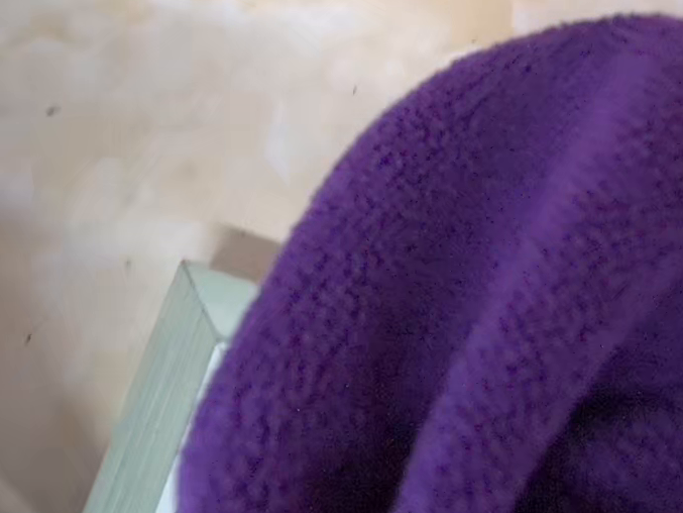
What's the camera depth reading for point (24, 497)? 21.2 cm.
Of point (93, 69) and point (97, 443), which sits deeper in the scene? Point (93, 69).
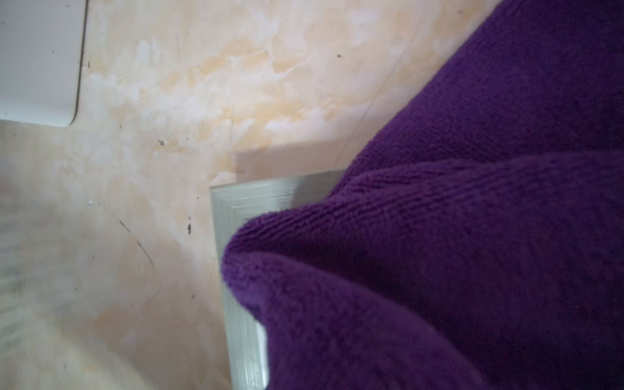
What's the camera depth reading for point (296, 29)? 11.0 cm.
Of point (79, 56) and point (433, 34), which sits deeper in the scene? Point (79, 56).
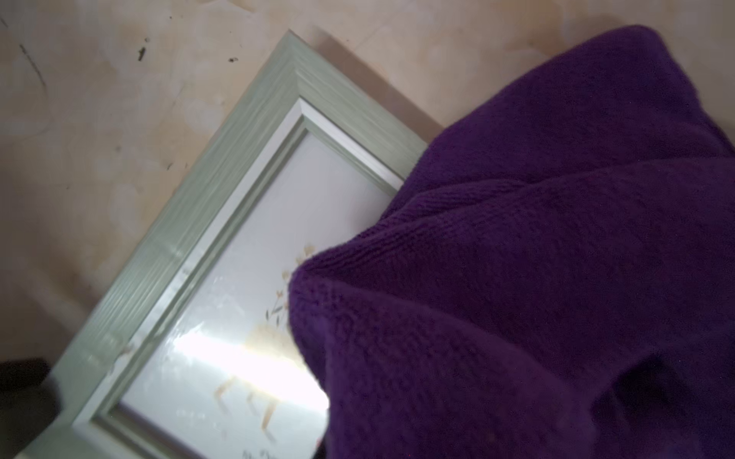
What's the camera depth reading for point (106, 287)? 12.3 cm.
